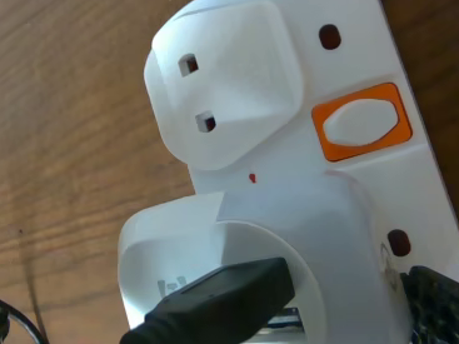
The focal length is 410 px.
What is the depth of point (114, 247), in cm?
18.5
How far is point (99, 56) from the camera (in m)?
0.178
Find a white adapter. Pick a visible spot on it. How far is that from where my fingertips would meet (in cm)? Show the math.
Where the fingertips would meet: pixel (183, 315), depth ≈ 9.5 cm
White adapter: pixel (280, 94), depth ≈ 10.8 cm
Forward = object depth - fingertip depth = 10.8 - 9.5 = 1.3 cm
Right of the fingertips ≈ 2.6 cm
Down from the fingertips ≈ -5.4 cm
Straight-line distance = √(forward² + right² + down²) = √(1.3² + 2.6² + (-5.4)²) = 6.1 cm
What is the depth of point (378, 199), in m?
0.100
